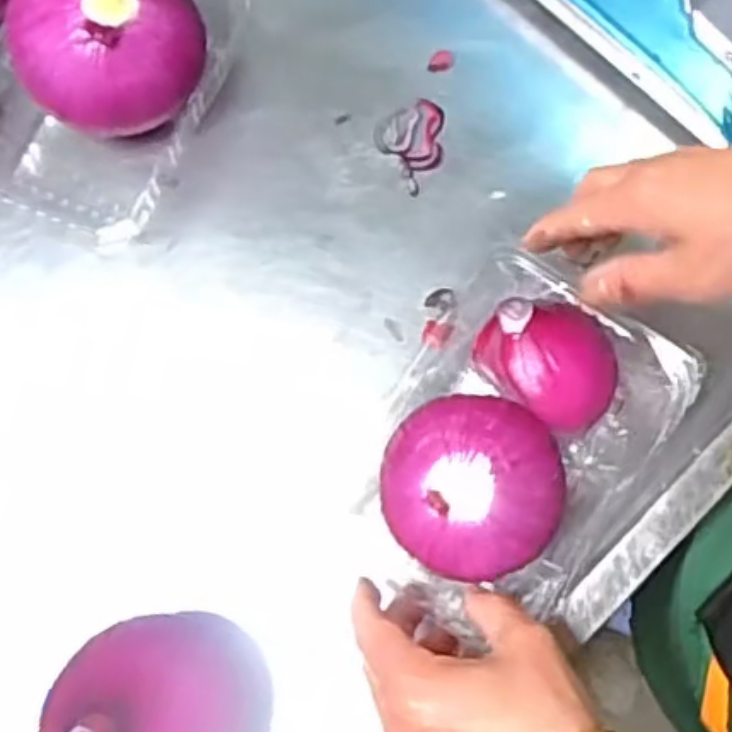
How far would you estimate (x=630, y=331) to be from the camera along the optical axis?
483 millimetres

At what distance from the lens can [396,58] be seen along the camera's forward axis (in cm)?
56.6

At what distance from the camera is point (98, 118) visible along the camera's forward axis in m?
0.52

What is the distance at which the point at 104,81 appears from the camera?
50.9 centimetres

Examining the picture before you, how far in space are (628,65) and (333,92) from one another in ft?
0.57

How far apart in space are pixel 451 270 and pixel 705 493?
0.601 ft

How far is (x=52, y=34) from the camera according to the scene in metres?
0.50

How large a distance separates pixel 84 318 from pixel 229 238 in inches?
3.66

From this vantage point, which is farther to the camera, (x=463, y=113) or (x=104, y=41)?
(x=463, y=113)

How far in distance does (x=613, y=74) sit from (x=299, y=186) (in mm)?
196

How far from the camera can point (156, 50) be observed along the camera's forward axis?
509 mm

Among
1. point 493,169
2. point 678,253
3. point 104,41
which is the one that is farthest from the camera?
point 493,169

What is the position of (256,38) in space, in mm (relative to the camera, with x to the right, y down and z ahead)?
(-66, -197, 576)

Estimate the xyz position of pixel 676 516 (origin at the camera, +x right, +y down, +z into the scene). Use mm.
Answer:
(151, 73, 464)

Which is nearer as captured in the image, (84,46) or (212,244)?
(84,46)

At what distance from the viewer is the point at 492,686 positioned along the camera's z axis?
0.39 metres

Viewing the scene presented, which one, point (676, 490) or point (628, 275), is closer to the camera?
point (628, 275)

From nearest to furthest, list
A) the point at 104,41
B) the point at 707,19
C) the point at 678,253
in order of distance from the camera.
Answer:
the point at 678,253 < the point at 707,19 < the point at 104,41

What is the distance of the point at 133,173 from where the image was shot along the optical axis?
22.52 inches

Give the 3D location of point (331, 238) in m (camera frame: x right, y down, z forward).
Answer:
(-0.019, -0.073, 0.549)

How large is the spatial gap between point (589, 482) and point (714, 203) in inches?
7.22

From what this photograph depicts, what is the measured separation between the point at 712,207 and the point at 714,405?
165 millimetres

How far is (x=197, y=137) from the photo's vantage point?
0.57 meters
